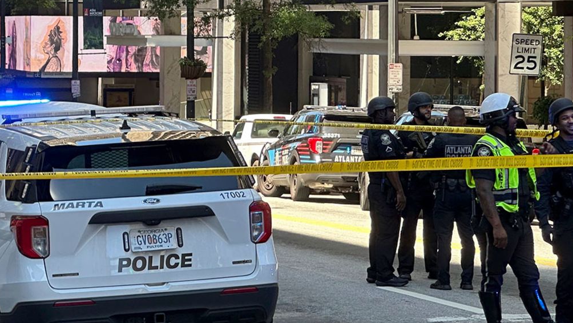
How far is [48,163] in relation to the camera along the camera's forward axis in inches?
326

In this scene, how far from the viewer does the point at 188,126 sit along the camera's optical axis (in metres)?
8.88

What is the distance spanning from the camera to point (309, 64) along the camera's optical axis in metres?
51.0

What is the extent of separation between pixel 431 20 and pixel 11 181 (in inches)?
1551

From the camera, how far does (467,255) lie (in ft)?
42.1

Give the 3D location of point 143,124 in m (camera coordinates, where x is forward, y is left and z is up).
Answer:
(8.96, 1.00, 0.26)

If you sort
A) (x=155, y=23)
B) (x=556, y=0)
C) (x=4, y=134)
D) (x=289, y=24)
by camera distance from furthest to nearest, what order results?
(x=155, y=23), (x=289, y=24), (x=556, y=0), (x=4, y=134)

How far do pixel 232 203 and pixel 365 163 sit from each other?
2.93ft

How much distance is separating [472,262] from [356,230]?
6.84m

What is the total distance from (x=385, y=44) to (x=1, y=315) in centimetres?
3213

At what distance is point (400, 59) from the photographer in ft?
148

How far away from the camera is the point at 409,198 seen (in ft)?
43.5

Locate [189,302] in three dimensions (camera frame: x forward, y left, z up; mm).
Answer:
(8104, 610, -886)

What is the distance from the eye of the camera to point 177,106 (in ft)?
183

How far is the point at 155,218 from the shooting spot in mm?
8056

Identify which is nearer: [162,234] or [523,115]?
[162,234]

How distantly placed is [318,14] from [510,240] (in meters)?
32.3

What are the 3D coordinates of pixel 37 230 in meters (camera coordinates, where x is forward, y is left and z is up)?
(7.94, 1.54, -0.42)

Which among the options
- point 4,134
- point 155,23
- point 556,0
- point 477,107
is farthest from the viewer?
point 155,23

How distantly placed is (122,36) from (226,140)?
123 feet

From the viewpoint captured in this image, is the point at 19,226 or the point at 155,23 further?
the point at 155,23

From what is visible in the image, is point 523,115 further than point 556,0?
Yes

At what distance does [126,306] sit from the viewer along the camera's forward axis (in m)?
7.96
